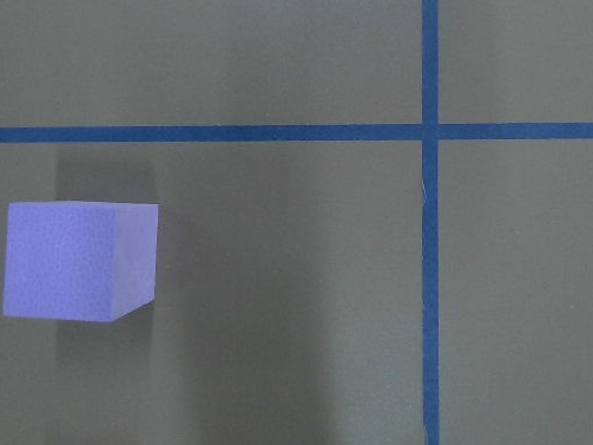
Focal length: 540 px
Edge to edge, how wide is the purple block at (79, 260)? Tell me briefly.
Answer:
Roughly 8.3 cm.
